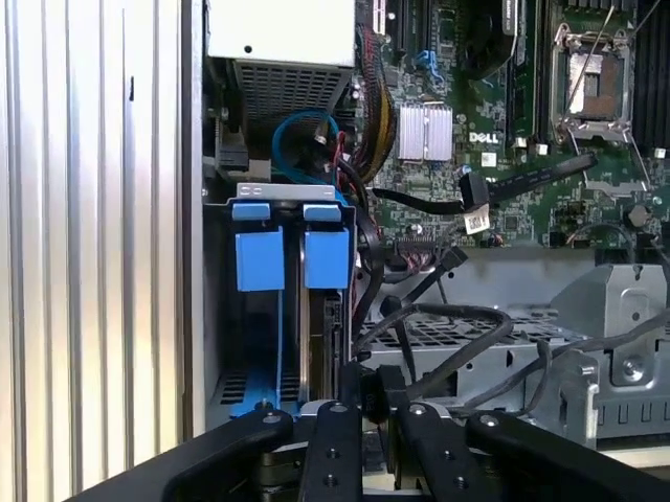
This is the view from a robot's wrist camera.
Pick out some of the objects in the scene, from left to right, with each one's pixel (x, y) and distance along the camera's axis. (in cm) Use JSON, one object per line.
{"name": "blue cable", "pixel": [297, 177], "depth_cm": 24.6}
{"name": "black cable", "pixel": [359, 186], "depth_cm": 25.0}
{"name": "black cable", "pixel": [375, 250], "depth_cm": 22.9}
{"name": "black cable", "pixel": [397, 277], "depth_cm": 32.9}
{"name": "black cable", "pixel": [401, 328], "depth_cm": 26.0}
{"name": "silver heatsink", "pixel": [425, 132], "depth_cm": 32.6}
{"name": "green motherboard", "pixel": [501, 128], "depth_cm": 34.2}
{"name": "black cable", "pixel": [543, 348], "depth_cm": 23.2}
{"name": "metal CPU socket", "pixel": [590, 84], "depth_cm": 35.4}

